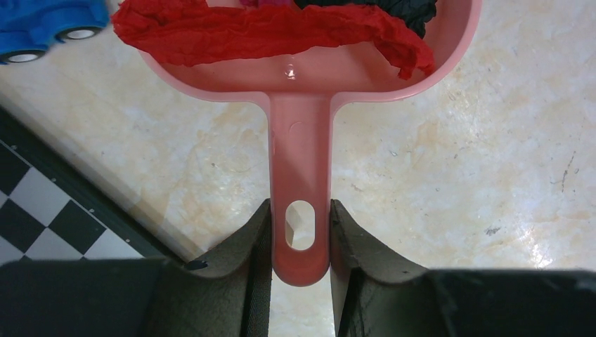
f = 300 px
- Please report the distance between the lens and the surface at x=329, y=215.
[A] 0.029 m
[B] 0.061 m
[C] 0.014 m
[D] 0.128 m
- D
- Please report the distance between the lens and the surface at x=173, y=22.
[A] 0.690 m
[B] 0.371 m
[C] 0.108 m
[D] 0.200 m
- C
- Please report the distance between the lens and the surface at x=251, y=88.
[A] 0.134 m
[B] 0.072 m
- A
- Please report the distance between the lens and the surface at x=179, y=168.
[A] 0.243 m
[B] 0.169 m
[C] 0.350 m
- A
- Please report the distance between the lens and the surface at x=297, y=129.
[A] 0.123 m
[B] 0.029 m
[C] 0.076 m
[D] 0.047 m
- A
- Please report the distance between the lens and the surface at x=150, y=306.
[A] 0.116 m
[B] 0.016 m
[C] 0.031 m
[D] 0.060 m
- C
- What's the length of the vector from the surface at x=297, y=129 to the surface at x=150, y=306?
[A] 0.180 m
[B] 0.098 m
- B
